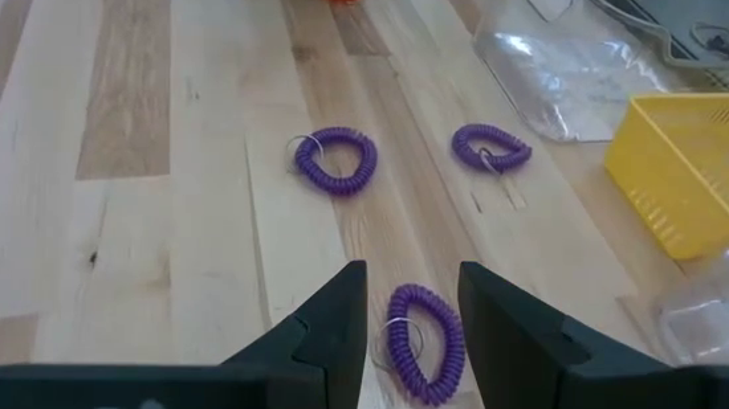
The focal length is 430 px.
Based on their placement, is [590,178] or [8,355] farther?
[590,178]

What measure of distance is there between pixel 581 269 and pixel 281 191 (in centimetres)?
18.3

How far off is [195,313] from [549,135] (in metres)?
0.275

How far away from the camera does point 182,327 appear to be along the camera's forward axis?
19.0cm

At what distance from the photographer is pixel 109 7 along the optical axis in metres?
0.316

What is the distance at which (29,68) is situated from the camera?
10.41 inches

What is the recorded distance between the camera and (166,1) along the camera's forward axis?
33.5cm

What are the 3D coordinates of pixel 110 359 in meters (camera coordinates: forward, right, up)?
(0.177, -0.104, -0.064)

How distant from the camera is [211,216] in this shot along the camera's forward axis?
8.93 inches

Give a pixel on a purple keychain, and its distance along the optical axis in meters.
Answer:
(424, 343), 0.208 meters

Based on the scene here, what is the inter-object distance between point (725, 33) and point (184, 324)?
557 mm

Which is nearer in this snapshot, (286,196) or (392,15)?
(286,196)

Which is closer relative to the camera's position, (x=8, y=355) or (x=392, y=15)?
(x=8, y=355)

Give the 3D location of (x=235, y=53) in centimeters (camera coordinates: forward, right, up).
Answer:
(31.3, -9.4, 10.9)

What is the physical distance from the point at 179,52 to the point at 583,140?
30.8 centimetres

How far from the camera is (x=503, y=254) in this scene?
0.820ft

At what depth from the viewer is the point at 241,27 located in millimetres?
335

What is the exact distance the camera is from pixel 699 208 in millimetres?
246
